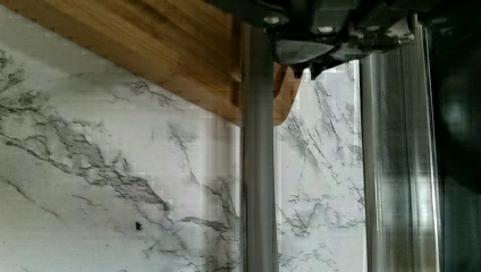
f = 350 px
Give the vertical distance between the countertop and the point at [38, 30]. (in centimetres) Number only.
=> 0.0
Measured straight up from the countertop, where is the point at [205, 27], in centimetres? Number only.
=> 2.0
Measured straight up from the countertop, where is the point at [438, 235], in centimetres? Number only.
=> 5.2
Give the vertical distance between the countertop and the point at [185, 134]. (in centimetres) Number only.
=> 0.0
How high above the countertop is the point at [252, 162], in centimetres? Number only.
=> 3.7
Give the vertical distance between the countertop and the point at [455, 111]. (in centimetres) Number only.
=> 6.8
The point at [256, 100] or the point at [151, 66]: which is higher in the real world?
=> point at [256, 100]
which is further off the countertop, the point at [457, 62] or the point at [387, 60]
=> point at [457, 62]
